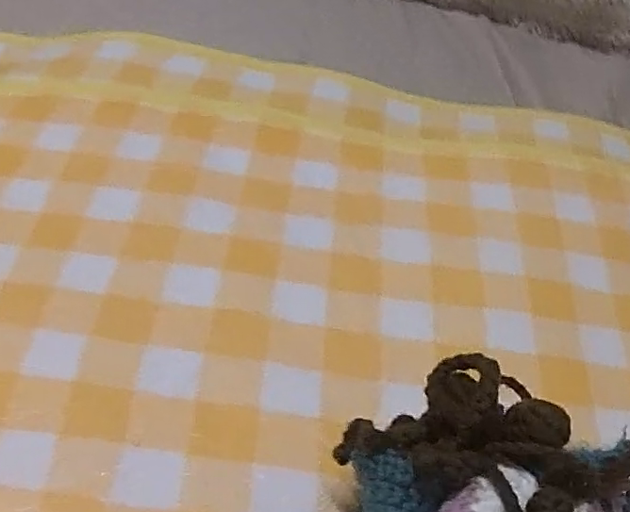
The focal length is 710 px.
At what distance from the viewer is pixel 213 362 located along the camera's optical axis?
22.2 centimetres

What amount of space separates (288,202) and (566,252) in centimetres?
11.9

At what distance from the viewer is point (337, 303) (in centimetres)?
25.1

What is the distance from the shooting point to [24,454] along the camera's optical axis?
0.185 m

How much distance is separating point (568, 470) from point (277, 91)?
0.254 meters

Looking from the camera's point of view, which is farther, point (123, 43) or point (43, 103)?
point (123, 43)

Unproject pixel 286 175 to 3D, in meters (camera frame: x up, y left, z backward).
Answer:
(0.035, 0.013, -0.303)

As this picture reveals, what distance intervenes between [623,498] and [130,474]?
134 millimetres

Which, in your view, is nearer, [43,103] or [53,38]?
[43,103]

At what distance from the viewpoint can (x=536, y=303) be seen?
0.265m

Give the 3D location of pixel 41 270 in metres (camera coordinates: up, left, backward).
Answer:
(0.000, 0.098, -0.240)

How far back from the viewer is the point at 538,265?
0.280m

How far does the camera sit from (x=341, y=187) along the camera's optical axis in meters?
0.304

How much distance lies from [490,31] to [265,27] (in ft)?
0.528

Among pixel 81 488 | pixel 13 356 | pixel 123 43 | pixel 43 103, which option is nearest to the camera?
pixel 81 488

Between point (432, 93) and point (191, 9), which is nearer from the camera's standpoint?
point (432, 93)

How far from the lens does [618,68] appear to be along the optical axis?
18.23 inches

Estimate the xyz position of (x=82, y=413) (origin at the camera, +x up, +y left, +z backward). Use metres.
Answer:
(-0.043, 0.070, -0.199)

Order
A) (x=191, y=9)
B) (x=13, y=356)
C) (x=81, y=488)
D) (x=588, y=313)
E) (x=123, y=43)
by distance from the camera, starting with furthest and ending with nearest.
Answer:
(x=191, y=9), (x=123, y=43), (x=588, y=313), (x=13, y=356), (x=81, y=488)

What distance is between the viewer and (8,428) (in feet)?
0.626

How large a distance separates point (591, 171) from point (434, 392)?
0.205 meters

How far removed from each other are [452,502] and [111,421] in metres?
0.104

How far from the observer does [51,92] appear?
325 mm
